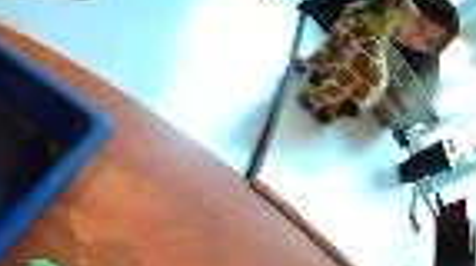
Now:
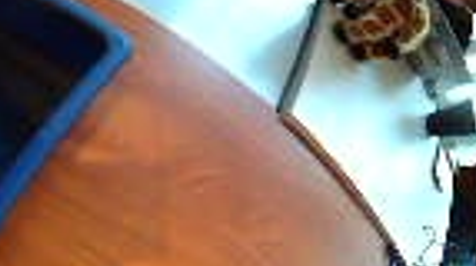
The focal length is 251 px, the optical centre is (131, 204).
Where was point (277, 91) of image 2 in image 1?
[247, 160]
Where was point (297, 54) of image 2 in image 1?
[265, 125]
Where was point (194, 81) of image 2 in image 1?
[170, 154]
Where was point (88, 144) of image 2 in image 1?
[72, 207]
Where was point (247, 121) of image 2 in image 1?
[219, 189]
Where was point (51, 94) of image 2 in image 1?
[44, 163]
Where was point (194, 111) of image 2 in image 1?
[169, 180]
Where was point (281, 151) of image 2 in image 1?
[251, 213]
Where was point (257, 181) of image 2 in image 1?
[230, 241]
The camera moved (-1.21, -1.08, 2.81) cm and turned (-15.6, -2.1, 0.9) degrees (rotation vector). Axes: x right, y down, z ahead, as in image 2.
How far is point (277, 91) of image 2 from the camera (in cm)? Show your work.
In image 1: (247, 160)
Lens distortion: too large to triangulate
Depth ≈ 29.8 cm
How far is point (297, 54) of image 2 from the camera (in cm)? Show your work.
In image 1: (265, 125)
Lens distortion: too large to triangulate
Depth ≈ 30.7 cm
